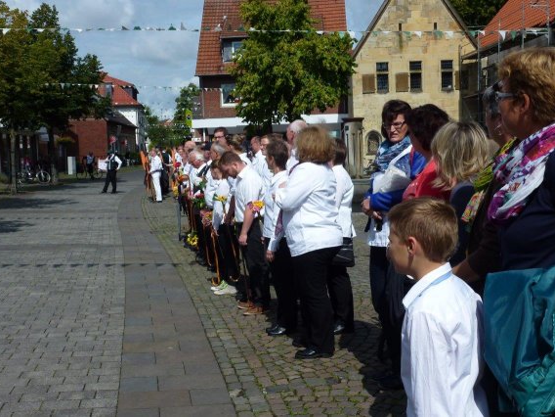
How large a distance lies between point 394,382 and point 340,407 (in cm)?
51

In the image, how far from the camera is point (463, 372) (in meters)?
2.68

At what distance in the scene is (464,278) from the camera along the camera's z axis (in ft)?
9.88

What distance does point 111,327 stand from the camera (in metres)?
7.40

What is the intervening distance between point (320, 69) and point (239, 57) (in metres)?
4.08

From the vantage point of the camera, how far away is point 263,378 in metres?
5.58

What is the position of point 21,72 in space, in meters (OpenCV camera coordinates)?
(-9.21, -4.86, 26.62)

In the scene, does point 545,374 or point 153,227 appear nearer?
point 545,374

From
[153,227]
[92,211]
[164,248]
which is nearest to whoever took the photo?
[164,248]

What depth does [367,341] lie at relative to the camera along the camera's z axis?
6.54 meters

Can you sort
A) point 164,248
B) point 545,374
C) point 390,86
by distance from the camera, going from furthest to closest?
point 390,86
point 164,248
point 545,374

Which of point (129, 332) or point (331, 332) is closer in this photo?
point (331, 332)

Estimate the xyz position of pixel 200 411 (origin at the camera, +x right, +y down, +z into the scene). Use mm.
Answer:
(-506, 1338, 4869)

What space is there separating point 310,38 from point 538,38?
35.2 feet

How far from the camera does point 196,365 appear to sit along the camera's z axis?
5.95 metres

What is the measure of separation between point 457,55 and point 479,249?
44619mm

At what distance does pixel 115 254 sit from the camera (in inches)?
510

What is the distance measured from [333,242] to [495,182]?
3.14 metres

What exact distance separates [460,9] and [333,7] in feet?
27.9

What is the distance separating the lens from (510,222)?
255cm

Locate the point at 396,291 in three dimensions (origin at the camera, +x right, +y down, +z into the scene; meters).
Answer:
(0.72, 0.50, 4.43)

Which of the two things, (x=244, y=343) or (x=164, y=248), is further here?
(x=164, y=248)

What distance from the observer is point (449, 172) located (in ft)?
12.7
